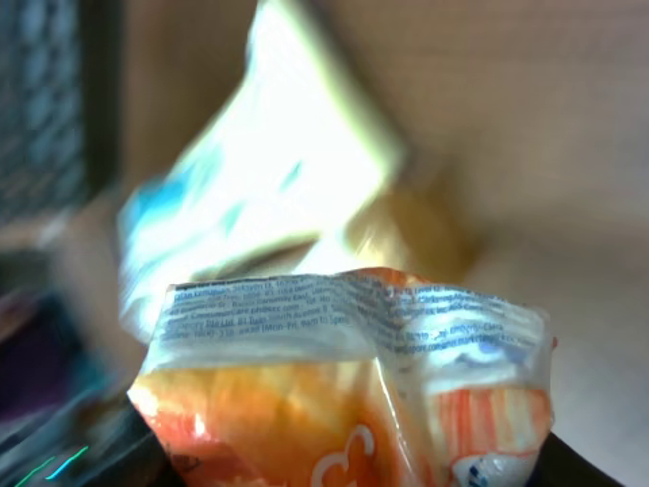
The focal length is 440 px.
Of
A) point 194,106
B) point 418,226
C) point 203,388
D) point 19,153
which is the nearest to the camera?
point 203,388

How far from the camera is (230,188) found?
0.814 feet

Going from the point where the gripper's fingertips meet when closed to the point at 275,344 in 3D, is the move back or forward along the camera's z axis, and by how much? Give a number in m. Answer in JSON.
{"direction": "back", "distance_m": 0.021}

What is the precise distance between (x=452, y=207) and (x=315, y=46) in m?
0.099

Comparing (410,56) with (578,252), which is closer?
(578,252)

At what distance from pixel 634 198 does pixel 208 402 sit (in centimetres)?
13.9

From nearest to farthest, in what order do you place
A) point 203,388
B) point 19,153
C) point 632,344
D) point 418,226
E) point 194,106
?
1. point 203,388
2. point 632,344
3. point 418,226
4. point 194,106
5. point 19,153

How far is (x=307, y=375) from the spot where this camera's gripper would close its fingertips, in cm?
3.0

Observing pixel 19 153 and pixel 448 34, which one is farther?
pixel 19 153

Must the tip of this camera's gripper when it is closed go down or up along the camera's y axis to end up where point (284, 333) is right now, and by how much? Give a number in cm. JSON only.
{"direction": "up", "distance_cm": 1.9}

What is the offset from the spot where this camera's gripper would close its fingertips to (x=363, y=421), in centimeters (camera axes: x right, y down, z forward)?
(0.0, -0.7, -2.7)

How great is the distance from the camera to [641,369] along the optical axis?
137 millimetres

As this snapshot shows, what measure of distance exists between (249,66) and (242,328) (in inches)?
9.64

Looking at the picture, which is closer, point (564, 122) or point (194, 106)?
point (564, 122)

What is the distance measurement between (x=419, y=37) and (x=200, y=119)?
0.678 ft

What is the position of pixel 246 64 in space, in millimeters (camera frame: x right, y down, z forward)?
(-50, -116, 286)

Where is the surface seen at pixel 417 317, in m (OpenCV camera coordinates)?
(0.017, 0.013, 0.079)

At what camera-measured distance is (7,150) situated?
1.326 ft

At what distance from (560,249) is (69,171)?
0.454m

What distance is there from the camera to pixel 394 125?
0.202 m

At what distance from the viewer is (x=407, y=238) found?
0.169 metres

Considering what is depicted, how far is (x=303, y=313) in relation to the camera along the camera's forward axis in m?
0.080

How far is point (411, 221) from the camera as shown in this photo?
0.173m

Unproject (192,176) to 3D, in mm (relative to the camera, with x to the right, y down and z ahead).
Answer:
(-83, -43, 284)

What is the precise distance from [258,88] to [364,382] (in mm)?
204

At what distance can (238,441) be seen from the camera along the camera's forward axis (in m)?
0.067

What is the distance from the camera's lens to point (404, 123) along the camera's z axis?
19.8 cm
